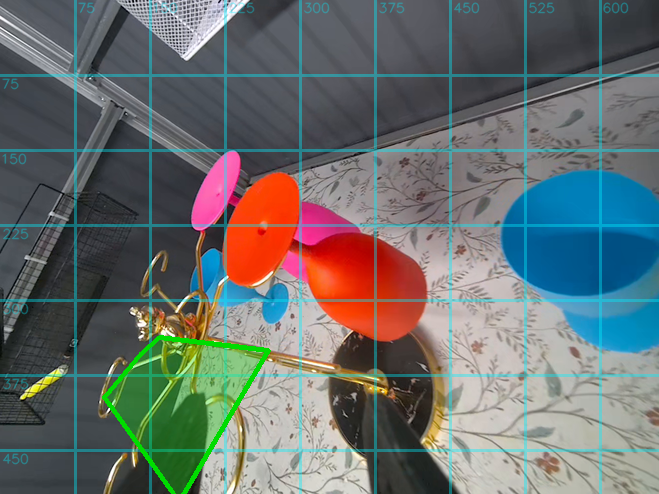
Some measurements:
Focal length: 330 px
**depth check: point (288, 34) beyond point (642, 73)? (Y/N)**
Y

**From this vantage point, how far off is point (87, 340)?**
Estimated at 26.4 in.

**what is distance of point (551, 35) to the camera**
Around 16.8 in.

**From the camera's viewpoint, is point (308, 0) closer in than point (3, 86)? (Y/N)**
Y

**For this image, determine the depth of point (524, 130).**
I'd say 18.2 in.

